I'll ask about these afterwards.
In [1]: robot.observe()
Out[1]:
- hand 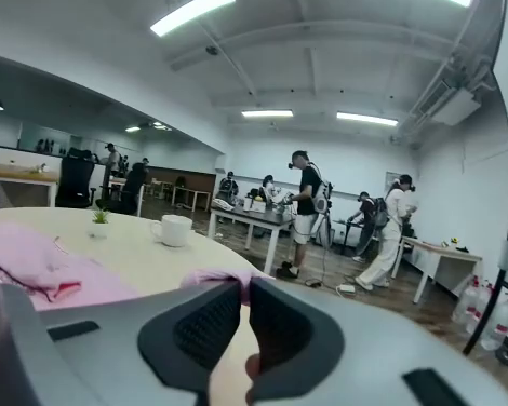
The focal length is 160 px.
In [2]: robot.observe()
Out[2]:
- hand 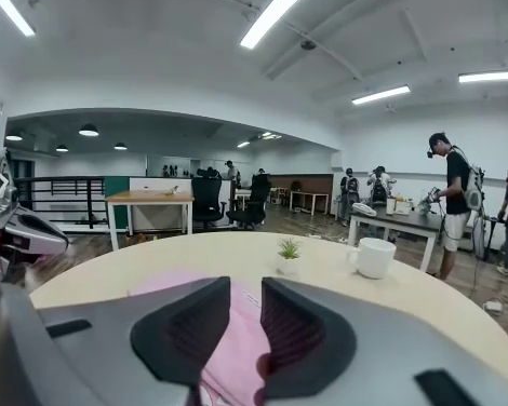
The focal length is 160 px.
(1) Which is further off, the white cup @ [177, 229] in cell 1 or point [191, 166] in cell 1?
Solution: Point [191, 166] in cell 1
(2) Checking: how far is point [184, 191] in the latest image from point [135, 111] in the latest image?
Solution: 1.71m
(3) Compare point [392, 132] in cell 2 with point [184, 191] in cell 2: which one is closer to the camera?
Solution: Point [184, 191] in cell 2
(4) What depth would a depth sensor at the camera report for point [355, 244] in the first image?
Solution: 3.87m
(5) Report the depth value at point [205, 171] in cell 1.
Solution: 5.33m
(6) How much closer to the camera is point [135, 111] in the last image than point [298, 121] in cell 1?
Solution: 1.90m
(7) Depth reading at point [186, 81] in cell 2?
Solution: 2.41m
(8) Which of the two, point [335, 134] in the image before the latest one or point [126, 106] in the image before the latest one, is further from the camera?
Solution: Point [335, 134] in the image before the latest one
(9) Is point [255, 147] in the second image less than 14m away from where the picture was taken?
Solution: Yes
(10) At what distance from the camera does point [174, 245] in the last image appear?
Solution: 0.53m
